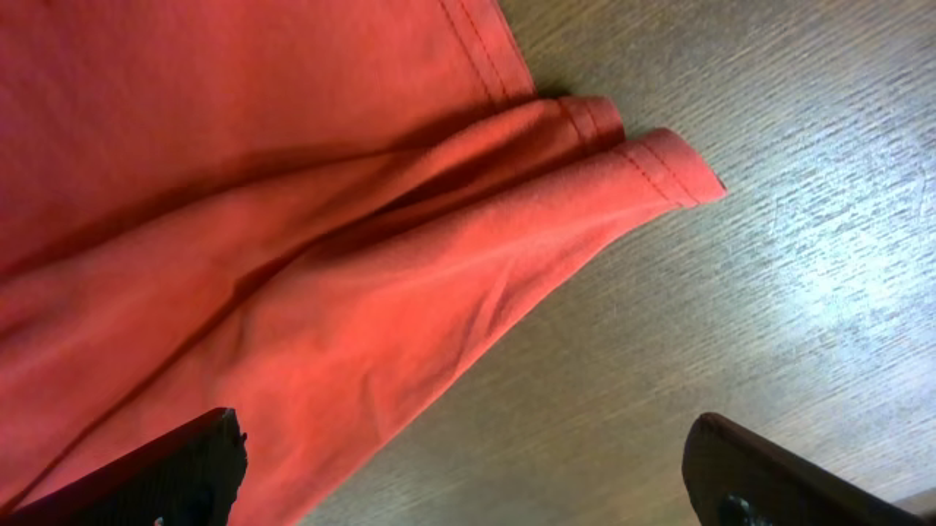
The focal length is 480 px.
### For alignment with the T-shirt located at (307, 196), how should the TCP move across and up or down in its own frame?
Left: 2.4 inches and up: 0.7 inches

### How deep is the T-shirt relative to the fingertips, in the gripper's pointing direction?
4.3 inches

